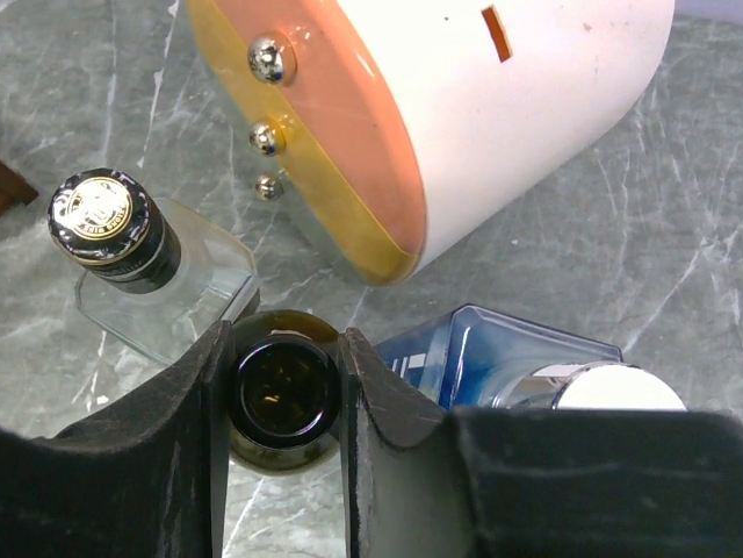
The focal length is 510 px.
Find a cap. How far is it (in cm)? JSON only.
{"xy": [614, 386], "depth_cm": 10.5}
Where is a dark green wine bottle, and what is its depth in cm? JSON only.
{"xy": [286, 398], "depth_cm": 12.9}
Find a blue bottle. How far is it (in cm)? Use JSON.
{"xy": [484, 359], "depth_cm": 13.7}
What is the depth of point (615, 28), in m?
0.229
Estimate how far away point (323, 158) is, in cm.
26.8
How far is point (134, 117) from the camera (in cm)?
44.5
